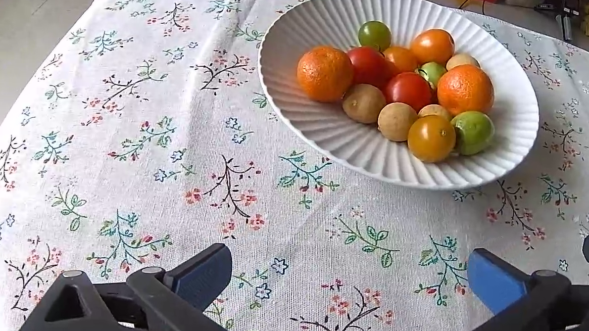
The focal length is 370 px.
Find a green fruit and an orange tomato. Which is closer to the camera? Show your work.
Green fruit: pixel (474, 128), depth ≈ 21.6 cm
Orange tomato: pixel (433, 45), depth ≈ 27.4 cm
Compare the depths: 21.6 < 27.4
Answer: green fruit
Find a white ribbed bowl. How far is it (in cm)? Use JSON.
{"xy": [331, 19], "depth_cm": 29.2}
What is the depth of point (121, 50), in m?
0.278
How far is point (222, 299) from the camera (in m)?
0.183
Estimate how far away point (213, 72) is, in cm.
27.4
